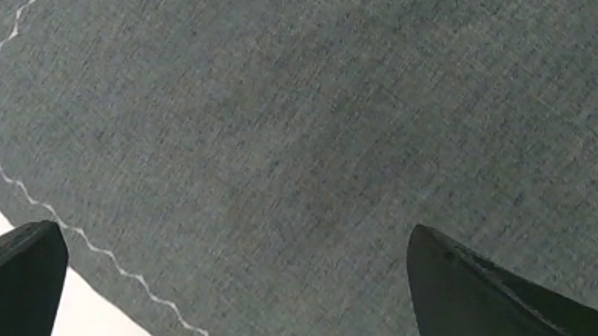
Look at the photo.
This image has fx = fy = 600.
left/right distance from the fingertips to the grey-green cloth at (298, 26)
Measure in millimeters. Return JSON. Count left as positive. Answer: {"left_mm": -27}
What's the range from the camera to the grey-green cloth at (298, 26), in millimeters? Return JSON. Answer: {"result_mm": 278}
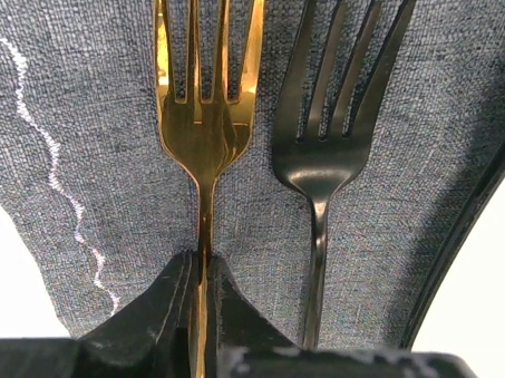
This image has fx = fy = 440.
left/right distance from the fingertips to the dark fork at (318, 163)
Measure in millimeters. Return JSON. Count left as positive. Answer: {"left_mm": -32}
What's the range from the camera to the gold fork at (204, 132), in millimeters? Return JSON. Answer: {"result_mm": 107}
